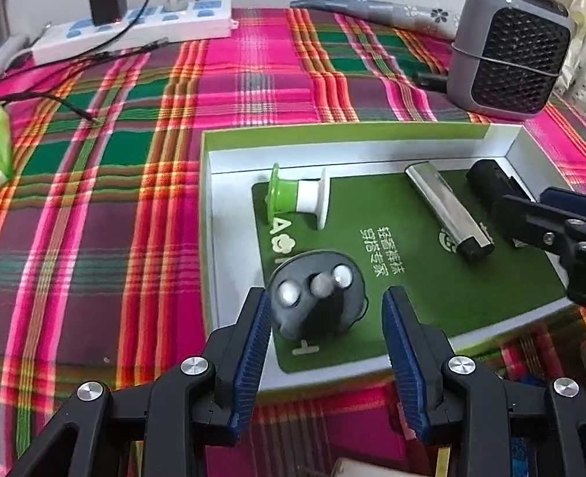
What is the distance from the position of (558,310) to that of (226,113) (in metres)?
0.257

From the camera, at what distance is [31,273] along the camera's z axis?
0.562 feet

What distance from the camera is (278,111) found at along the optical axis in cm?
26.7

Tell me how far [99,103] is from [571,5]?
0.731 m

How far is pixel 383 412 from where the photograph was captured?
14.6 cm

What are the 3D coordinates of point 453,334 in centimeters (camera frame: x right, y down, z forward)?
(8.2, 5.1, 16.7)

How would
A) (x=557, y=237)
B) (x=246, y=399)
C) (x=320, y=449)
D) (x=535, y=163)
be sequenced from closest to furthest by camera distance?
(x=246, y=399) → (x=557, y=237) → (x=320, y=449) → (x=535, y=163)

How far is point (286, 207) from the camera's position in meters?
0.181

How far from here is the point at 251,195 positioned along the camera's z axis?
213mm

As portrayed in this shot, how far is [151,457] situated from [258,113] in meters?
0.249

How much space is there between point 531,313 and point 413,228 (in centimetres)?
9.0

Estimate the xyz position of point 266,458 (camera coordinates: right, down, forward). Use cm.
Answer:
(-1.3, 9.4, 13.2)

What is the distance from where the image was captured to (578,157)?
10.71 inches

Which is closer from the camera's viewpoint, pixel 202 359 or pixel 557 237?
pixel 202 359

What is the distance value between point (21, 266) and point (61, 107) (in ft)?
0.556

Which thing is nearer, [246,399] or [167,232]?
[246,399]

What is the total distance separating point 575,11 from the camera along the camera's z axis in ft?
1.257

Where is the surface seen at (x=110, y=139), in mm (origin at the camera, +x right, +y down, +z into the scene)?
(-138, -70, 236)

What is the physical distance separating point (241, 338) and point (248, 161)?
0.144 m

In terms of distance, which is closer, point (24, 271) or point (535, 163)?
point (24, 271)

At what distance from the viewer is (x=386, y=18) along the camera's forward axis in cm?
39.3

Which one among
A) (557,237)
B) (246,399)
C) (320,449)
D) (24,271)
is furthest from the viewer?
(24,271)

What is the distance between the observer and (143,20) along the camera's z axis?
0.328m
